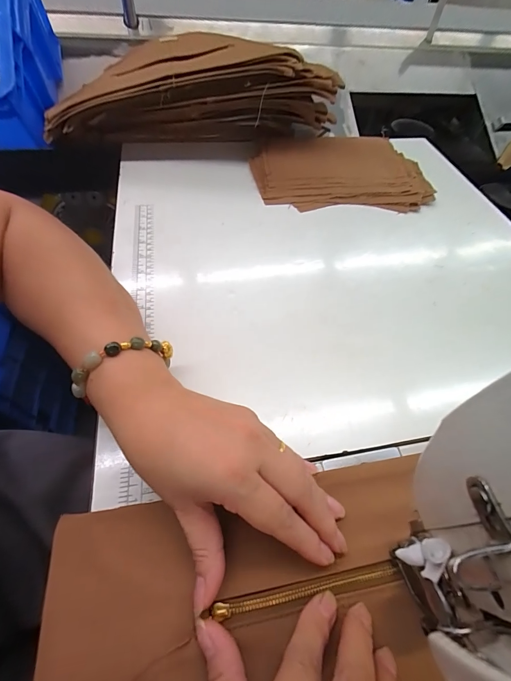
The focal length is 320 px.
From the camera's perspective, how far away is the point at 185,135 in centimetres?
49.6

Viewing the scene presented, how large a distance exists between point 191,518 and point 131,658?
0.073 meters

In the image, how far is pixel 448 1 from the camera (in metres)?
0.756

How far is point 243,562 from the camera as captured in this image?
0.655ft

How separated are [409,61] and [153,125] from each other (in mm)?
720

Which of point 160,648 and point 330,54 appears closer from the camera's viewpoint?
point 160,648

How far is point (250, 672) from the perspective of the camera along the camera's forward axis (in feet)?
0.566

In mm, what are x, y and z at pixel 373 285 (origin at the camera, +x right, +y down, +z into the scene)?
(187, -87, 500)

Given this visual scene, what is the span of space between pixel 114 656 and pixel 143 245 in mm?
351

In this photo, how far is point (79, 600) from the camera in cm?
18.4

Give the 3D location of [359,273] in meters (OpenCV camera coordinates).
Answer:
(0.161, -0.104, 0.492)

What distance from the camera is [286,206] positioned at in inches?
17.11

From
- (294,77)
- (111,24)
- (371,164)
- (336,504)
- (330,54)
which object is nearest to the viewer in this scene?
(336,504)

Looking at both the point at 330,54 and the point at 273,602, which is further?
the point at 330,54

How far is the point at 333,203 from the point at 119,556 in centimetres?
45.5

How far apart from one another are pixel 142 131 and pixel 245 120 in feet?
0.512

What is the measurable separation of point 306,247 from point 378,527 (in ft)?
1.213

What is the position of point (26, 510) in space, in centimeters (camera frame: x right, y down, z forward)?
(-20.0, 14.9, 27.7)

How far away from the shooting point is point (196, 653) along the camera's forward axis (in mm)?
176

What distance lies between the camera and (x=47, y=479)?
30.8cm

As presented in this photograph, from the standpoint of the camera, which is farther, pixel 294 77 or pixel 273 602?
pixel 294 77

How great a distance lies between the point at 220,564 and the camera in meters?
0.189

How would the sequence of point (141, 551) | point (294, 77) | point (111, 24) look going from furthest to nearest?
point (111, 24) > point (294, 77) > point (141, 551)
